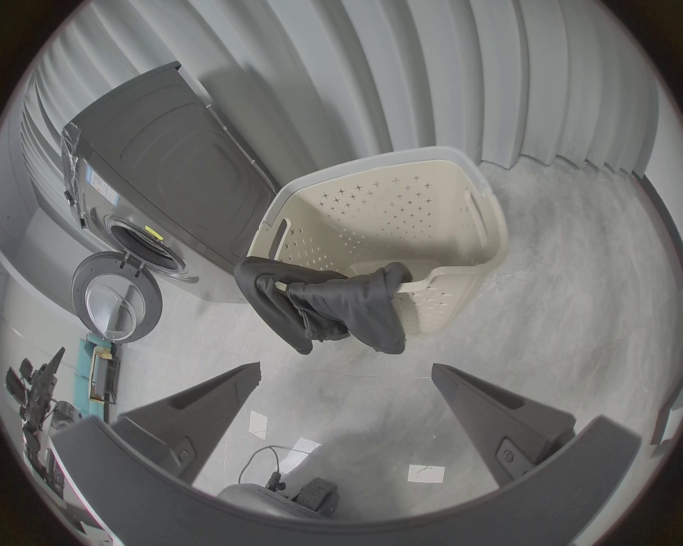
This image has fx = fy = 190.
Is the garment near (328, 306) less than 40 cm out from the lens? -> Yes.
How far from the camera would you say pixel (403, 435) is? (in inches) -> 13.7 in.
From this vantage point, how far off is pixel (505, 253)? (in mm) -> 145 mm.
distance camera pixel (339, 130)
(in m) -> 0.640 m.
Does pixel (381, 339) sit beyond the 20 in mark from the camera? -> No.
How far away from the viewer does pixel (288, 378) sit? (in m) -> 0.534 m.
